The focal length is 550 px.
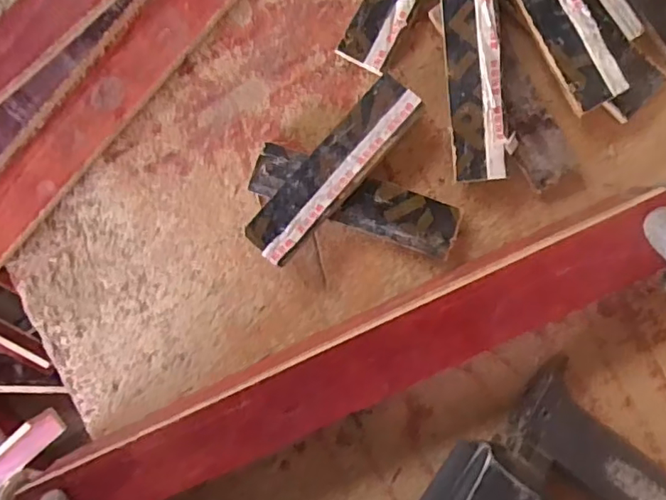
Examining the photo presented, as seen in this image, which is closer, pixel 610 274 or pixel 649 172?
pixel 610 274

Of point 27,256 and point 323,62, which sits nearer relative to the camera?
point 323,62

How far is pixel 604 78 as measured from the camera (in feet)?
1.255

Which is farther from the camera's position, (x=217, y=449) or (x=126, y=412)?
(x=126, y=412)

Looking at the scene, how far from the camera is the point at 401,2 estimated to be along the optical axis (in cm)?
40.8

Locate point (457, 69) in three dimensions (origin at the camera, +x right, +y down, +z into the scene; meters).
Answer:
(0.094, -0.136, 0.400)

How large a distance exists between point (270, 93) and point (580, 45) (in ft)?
0.784

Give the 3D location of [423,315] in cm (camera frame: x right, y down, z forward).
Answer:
(6.3, 4.3, 37.9)

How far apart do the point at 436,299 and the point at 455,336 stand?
0.029 metres

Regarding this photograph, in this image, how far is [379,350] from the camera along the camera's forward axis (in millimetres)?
389

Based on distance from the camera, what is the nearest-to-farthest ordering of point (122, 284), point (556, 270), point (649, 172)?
1. point (556, 270)
2. point (649, 172)
3. point (122, 284)

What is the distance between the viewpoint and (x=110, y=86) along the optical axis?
45.0 cm

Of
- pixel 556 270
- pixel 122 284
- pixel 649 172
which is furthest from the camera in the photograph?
pixel 122 284

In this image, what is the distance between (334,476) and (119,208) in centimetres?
28.0

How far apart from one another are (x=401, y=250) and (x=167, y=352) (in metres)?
0.211

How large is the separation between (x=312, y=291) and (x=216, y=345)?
0.298 feet

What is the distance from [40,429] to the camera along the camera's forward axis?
1.074 metres

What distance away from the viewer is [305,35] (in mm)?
436

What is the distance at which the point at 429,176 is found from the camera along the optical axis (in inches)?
17.08

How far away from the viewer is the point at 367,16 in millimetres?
414

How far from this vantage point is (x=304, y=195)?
0.415 meters

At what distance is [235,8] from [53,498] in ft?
1.262

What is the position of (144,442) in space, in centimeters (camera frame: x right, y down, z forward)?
(-13.3, 13.6, 41.9)
